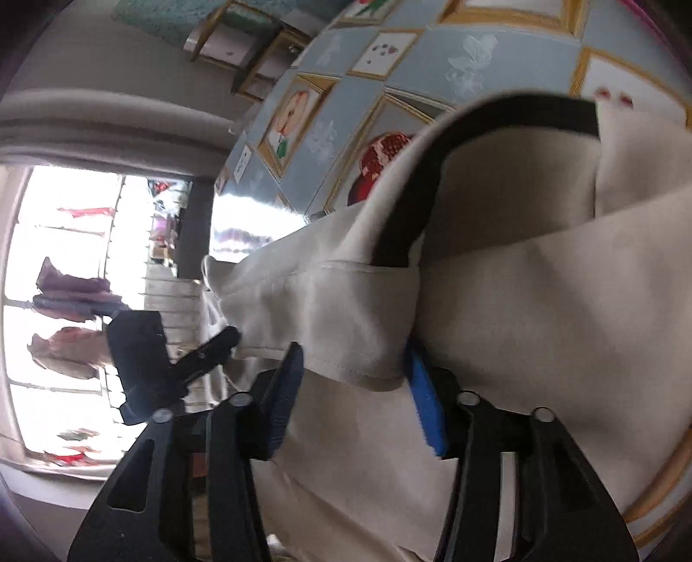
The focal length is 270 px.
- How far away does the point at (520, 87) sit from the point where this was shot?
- 9.0cm.
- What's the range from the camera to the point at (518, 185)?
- 9.4cm.
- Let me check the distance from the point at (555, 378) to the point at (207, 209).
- 161.1cm.
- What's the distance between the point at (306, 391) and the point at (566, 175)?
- 21.1cm.
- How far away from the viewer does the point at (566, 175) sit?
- 7.9cm.
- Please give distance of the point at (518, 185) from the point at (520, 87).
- 6.3cm.
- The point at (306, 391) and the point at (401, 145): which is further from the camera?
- The point at (306, 391).
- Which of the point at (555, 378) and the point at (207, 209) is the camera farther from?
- The point at (207, 209).
